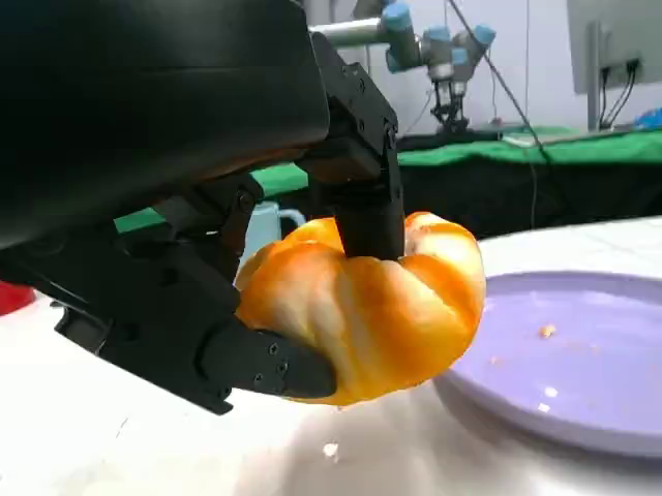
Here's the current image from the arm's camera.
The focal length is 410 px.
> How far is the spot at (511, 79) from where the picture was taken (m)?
1.924m
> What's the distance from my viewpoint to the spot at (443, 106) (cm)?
128.0cm
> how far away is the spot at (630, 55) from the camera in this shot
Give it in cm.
122.5cm
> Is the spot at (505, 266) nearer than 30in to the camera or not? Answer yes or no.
yes
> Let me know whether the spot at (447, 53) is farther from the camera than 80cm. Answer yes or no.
yes
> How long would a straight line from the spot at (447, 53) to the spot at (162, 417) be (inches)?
50.0in
